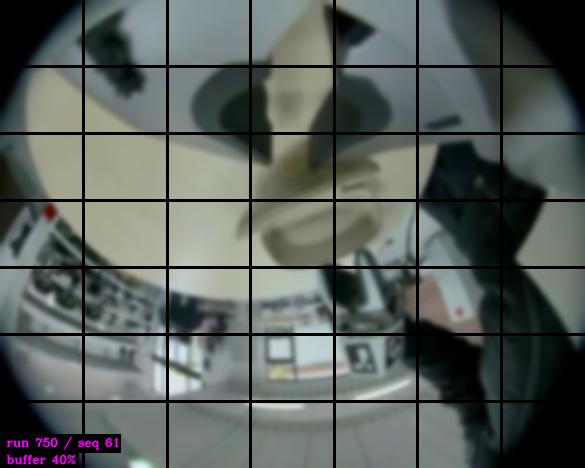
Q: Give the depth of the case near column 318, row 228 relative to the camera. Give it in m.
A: approx. 0.193 m
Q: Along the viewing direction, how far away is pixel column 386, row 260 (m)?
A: approx. 2.338 m
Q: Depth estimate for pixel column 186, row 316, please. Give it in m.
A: approx. 1.481 m
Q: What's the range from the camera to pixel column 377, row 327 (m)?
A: approx. 0.148 m
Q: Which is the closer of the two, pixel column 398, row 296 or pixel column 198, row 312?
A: pixel column 398, row 296
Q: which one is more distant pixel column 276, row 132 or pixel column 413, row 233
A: pixel column 413, row 233
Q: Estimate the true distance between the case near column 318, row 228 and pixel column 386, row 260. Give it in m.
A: approx. 2.879 m
